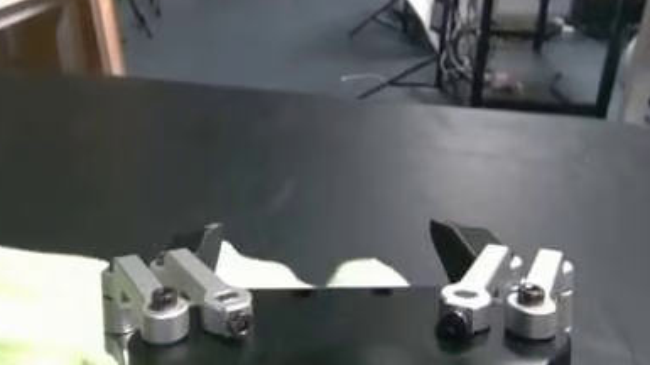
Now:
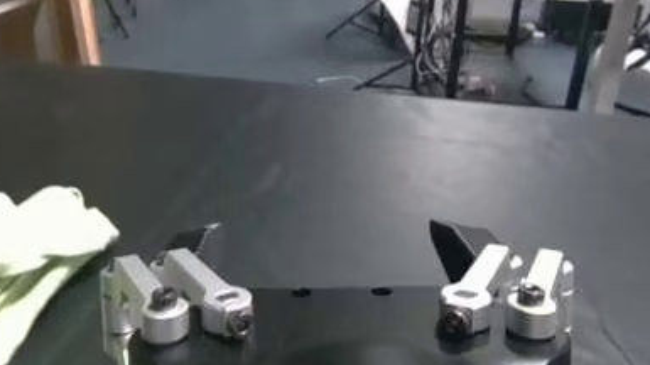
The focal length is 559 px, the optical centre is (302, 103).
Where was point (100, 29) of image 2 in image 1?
[123, 30]
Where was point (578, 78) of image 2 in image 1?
[609, 74]
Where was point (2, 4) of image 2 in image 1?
[24, 10]
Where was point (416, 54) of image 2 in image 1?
[440, 52]
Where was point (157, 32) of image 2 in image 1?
[181, 32]
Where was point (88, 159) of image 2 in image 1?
[100, 176]
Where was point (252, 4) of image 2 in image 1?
[275, 2]
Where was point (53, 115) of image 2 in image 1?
[67, 129]
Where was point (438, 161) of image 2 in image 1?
[460, 177]
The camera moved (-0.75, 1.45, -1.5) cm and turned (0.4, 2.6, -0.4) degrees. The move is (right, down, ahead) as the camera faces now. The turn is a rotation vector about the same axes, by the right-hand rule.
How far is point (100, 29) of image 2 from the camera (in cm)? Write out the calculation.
Same point in image 1: (123, 30)
Lens distortion: small
With the camera's turn undone = (123, 30) rotated by (-0.4, -2.6, 0.4) degrees = (95, 31)
Parallax in x = 95 - 100 = -5 px, too small to triangulate
Estimated depth ≈ 351.7 cm
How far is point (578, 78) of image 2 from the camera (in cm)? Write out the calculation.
Same point in image 1: (609, 74)
Lens distortion: small
With the camera's turn undone = (609, 74) rotated by (-0.4, -2.6, 0.4) degrees = (577, 81)
Parallax in y = 81 - 78 = 3 px, too small to triangulate
Estimated depth ≈ 220.1 cm
